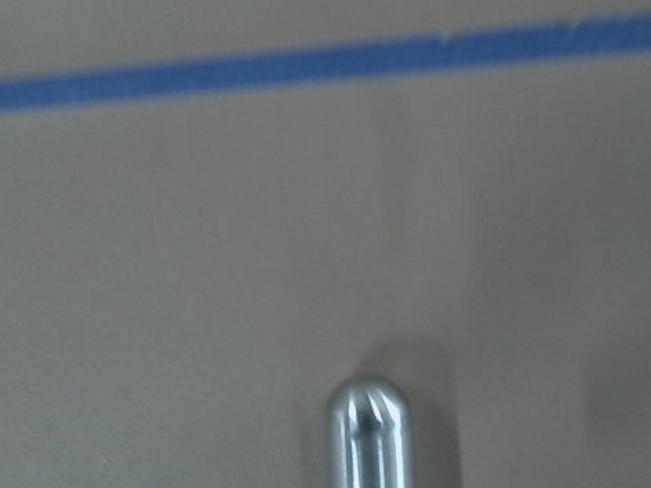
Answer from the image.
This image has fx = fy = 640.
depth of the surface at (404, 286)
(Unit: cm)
23.1 cm
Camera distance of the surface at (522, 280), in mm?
225 mm
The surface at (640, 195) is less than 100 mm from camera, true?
Nope
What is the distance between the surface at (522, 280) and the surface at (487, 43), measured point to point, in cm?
8.5 cm
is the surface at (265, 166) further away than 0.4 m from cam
Nope
